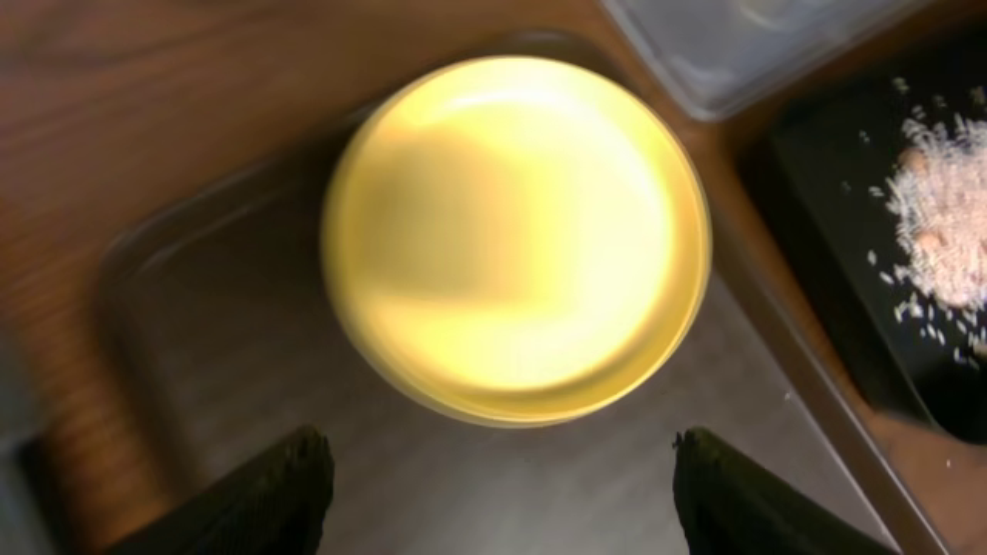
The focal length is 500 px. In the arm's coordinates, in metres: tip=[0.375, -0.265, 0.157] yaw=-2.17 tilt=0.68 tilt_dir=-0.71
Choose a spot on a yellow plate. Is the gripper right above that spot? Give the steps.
Yellow plate: at (515, 218)
Spot straight below the gripper: (468, 417)
Offset right in the image ≈ 0.022 m
Offset up in the image ≈ 0.100 m
Image right, in the arm's axes = (cos(yaw), sin(yaw)) = (cos(-2.17), sin(-2.17)) = (-0.564, -0.826)
Image up, in the arm's axes = (-sin(yaw), cos(yaw)) = (0.826, -0.564)
Move = offset right × image right + offset up × image up = 0.022 × (-0.564, -0.826) + 0.100 × (0.826, -0.564) = (0.070, -0.075) m
Goal = tip + move = (0.375, -0.265) + (0.070, -0.075) = (0.445, -0.340) m
Distance to move = √(0.070² + (-0.075)²) = 0.103 m
Lined up (within 0.02 m)? 0.103 ≥ 0.02, so no
